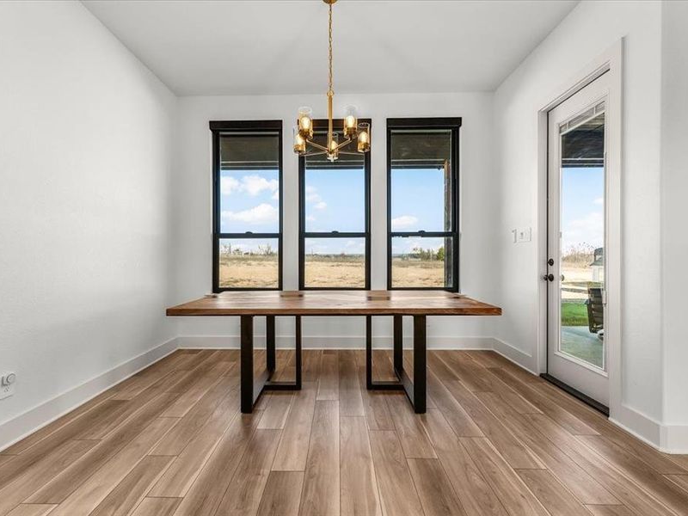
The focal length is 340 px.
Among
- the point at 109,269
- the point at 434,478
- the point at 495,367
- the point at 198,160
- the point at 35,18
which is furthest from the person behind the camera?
the point at 198,160

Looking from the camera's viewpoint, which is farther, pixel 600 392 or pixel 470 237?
pixel 470 237

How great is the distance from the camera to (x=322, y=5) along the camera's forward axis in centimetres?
258

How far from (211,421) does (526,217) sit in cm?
319

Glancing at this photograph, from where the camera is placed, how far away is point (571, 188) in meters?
2.85

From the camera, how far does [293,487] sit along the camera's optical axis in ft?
5.14

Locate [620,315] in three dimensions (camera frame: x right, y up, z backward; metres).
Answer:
(1.71, -0.36, -2.22)

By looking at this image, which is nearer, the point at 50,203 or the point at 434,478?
the point at 434,478

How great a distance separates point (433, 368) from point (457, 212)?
6.00 feet

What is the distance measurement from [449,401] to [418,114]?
308 centimetres

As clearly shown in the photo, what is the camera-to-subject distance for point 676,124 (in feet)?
6.42

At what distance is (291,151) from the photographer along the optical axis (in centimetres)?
397

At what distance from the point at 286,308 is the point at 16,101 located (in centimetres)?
203

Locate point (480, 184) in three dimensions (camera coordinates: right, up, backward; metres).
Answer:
(1.58, 0.86, -4.08)

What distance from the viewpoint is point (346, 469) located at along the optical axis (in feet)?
5.60

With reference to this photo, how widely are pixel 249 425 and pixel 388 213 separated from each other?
2727 mm

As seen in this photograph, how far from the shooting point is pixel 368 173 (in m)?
4.05

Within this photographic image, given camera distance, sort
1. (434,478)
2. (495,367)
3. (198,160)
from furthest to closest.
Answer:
(198,160) → (495,367) → (434,478)

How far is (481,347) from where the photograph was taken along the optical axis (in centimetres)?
404

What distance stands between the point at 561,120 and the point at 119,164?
3.79 m

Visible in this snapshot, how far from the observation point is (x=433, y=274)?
13.6 ft

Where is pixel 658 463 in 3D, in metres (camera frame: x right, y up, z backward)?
(1.59, -1.04, -1.82)

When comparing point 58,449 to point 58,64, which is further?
point 58,64
